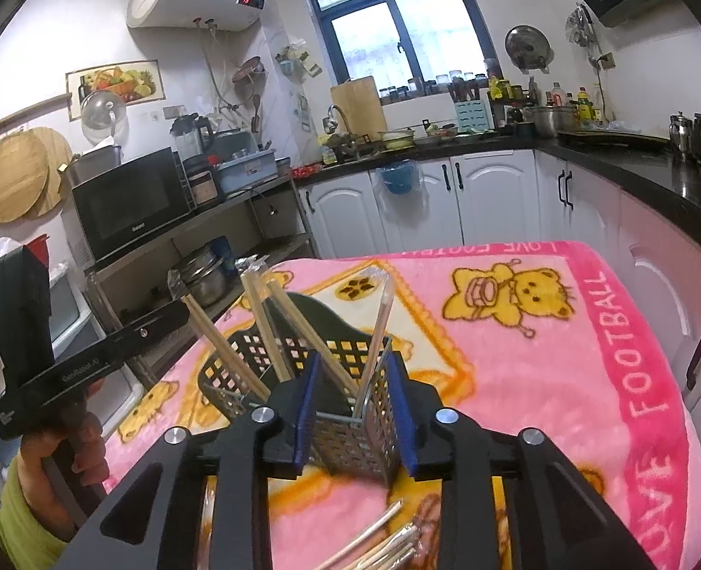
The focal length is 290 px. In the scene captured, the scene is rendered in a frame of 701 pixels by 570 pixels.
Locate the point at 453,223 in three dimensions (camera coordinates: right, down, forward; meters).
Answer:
(0.506, -0.306, 1.349)

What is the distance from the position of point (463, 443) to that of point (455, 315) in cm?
36.1

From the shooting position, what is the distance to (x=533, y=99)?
118.2 cm

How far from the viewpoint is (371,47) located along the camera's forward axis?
60.95 inches

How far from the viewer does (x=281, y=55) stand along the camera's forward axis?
146.9 cm

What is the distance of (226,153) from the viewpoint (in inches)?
50.35

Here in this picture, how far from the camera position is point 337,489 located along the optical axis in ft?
0.728

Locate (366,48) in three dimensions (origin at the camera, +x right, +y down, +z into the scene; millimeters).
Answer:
(109, -1685, 1563)

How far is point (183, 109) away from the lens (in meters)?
1.204

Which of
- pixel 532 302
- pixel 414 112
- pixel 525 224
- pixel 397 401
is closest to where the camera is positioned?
pixel 397 401

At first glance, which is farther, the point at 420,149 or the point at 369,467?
the point at 420,149

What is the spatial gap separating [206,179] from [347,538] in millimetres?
1227

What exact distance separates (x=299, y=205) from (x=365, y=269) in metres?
1.077

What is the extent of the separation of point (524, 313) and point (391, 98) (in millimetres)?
1811

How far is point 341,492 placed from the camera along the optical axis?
21.8cm

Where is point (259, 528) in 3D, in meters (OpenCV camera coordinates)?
(-0.020, 0.052, 0.044)

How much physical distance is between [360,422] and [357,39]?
231.4 centimetres

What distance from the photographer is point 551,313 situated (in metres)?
0.337

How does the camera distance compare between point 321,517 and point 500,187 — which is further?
point 500,187

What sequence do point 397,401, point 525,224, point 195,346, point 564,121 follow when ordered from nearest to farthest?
point 397,401, point 195,346, point 564,121, point 525,224

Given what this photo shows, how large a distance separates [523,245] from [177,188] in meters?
1.031

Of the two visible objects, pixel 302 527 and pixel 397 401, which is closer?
pixel 397 401

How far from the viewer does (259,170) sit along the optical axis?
1364mm
